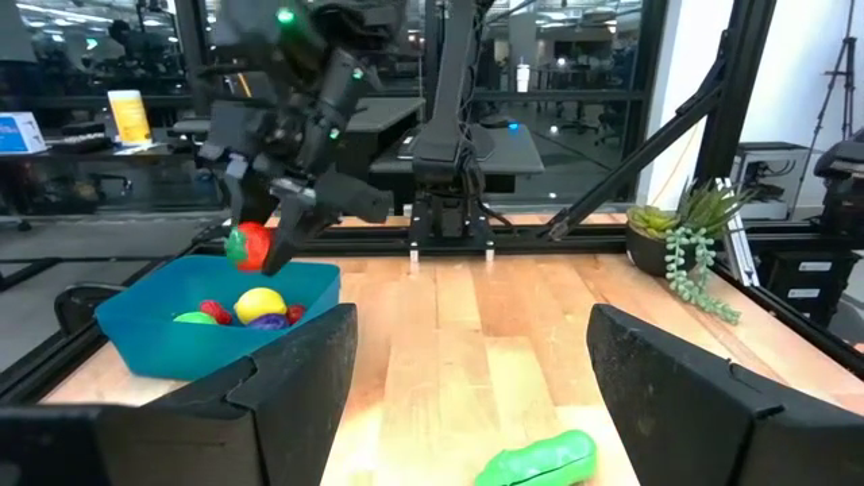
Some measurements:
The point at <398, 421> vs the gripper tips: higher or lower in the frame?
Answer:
In the frame, the point at <398, 421> appears lower than the gripper tips.
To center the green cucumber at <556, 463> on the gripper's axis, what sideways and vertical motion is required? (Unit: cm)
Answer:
The gripper should go 6.5 cm to the right and 16.5 cm down.
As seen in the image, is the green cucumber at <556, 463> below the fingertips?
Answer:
Yes.
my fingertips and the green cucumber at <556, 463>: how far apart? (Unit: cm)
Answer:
The green cucumber at <556, 463> is 21.1 cm away.
